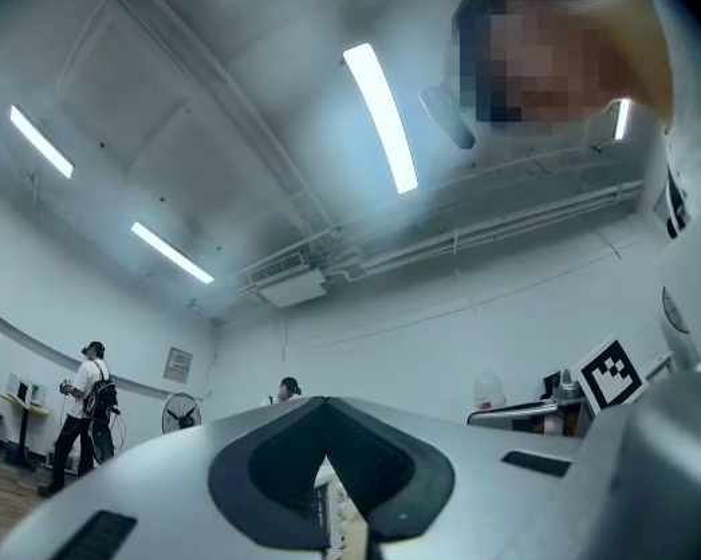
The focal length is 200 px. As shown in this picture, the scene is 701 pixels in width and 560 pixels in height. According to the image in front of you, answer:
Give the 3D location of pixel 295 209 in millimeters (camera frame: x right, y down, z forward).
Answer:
(-636, -842, 2280)

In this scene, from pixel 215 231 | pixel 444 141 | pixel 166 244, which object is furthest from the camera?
pixel 215 231

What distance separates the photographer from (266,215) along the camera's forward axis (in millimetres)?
2472

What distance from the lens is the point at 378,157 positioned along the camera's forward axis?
7.180ft

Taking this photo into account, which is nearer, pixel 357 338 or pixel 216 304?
pixel 357 338

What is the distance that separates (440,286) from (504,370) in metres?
1.26

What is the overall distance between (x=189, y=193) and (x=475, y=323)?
12.345 ft

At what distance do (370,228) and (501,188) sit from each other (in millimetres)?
2159

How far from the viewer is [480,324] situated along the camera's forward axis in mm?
2109

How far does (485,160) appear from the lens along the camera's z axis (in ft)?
8.01

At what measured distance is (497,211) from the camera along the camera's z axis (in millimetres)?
2631

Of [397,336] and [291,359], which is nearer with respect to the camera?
[397,336]

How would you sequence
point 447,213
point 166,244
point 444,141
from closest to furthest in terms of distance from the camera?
1. point 166,244
2. point 444,141
3. point 447,213

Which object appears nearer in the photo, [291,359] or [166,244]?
[166,244]

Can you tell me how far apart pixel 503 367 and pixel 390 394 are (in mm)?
1261

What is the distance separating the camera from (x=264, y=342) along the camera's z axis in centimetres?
310.3

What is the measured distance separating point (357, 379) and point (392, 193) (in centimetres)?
242.1

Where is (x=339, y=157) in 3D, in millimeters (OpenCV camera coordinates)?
(-101, -1397, 2127)

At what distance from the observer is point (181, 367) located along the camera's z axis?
103.79 inches

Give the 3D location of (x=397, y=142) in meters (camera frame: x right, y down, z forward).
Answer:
(0.376, -1.067, 1.417)

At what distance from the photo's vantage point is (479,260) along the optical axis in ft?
8.33

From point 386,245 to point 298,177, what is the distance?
1.57 m

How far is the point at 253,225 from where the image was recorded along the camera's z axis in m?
2.56
